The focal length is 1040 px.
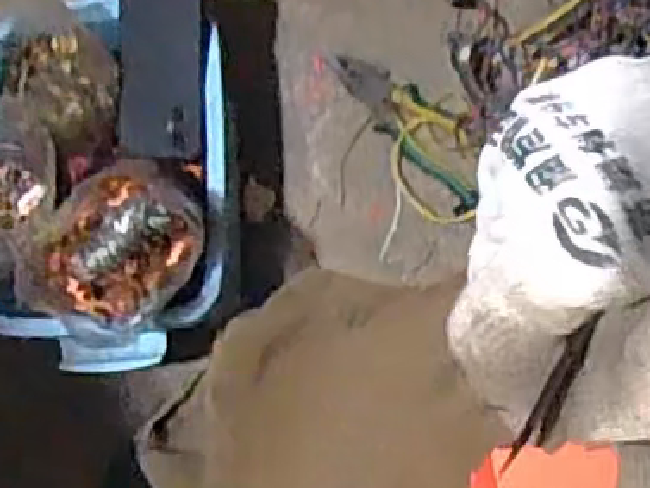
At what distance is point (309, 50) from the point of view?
966mm

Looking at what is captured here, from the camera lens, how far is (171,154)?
2.712ft

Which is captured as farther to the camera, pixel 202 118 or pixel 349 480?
pixel 202 118

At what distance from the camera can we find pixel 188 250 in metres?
0.724

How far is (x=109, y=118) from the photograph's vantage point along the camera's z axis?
844mm

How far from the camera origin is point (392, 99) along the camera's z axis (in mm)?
943

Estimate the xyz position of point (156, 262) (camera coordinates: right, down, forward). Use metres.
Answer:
(-0.112, 0.013, 0.714)

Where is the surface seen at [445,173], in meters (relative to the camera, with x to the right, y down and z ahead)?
(0.107, -0.062, 0.912)

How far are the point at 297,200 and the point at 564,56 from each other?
10.53 inches

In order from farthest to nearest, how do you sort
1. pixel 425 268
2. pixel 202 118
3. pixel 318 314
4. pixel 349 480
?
1. pixel 425 268
2. pixel 202 118
3. pixel 318 314
4. pixel 349 480

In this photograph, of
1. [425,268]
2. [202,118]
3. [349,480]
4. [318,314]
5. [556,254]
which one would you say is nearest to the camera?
[556,254]

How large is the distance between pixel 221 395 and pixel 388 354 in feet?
0.253

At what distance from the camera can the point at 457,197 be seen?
0.904m

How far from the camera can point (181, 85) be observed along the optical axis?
0.819 meters

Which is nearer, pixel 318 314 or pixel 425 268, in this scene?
pixel 318 314

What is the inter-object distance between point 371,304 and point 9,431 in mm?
505

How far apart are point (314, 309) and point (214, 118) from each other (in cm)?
34.6

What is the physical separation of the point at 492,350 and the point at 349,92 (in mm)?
706

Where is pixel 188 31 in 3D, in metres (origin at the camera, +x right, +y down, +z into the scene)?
(-0.103, -0.162, 0.814)

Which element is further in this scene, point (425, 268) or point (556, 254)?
point (425, 268)

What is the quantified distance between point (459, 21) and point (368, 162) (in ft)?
0.510

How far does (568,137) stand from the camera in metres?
0.257

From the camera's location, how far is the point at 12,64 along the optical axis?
82.3 cm
